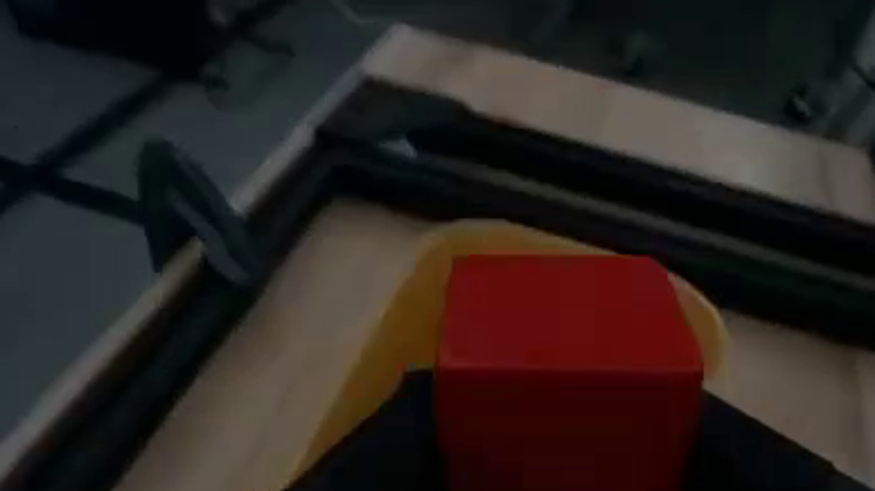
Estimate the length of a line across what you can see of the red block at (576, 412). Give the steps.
Real size ≈ 3.0 cm
Endpoints: (438, 412), (697, 412)
Size in the image = 697 − 438 = 259 px
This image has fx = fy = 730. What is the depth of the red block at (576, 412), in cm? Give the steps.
Depth = focal length × real size / size in the image = 730 × 3.0 / 259 = 8.5 cm
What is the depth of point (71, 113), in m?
1.81
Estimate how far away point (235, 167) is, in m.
1.73
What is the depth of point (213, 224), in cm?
27.8
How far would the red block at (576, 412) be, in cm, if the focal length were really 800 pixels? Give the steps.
Depth = focal length × real size / size in the image = 800 × 3.0 / 259 = 9.3 cm
